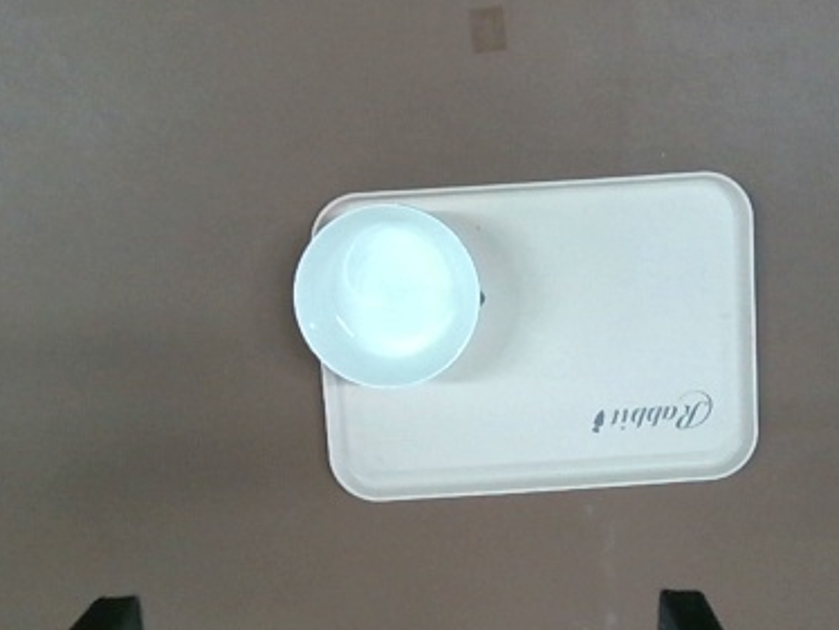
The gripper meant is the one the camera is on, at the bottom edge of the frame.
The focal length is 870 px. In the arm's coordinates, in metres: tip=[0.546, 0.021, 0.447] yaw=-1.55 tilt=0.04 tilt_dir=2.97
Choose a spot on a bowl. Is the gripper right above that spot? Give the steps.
Bowl: pixel (386, 281)
Going straight down, the gripper lands at: (450, 291)
Offset right in the image ≈ -0.044 m
Offset up in the image ≈ 0.007 m
Image right, in the arm's axes = (cos(yaw), sin(yaw)) = (cos(-1.55), sin(-1.55)) = (0.021, -1.000)
Image up, in the arm's axes = (-sin(yaw), cos(yaw)) = (1.000, 0.021)
Move = offset right × image right + offset up × image up = -0.044 × (0.021, -1.000) + 0.007 × (1.000, 0.021) = (0.006, 0.044) m
Target = tip + move = (0.546, 0.021) + (0.006, 0.044) = (0.552, 0.065) m
Distance to move = √(0.006² + 0.044²) = 0.044 m
Lined up (within 0.02 m)? 0.044 ≥ 0.02, so no
